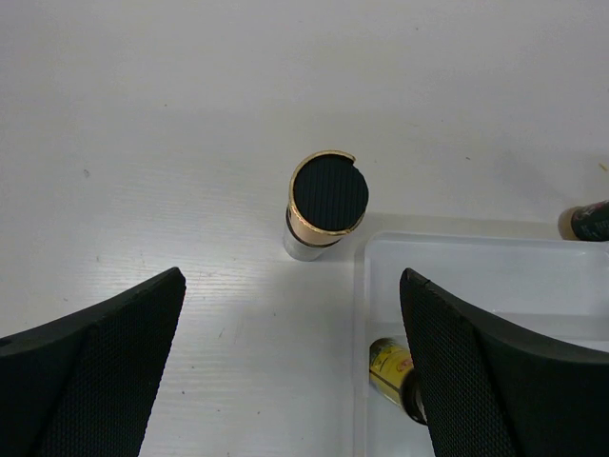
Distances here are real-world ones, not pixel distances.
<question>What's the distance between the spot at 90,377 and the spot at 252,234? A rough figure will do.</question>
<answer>about 26 cm</answer>
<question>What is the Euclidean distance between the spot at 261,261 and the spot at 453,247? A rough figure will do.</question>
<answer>about 18 cm</answer>
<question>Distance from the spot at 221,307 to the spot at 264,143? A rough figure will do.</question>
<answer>about 16 cm</answer>
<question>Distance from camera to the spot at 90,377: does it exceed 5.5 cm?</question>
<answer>yep</answer>
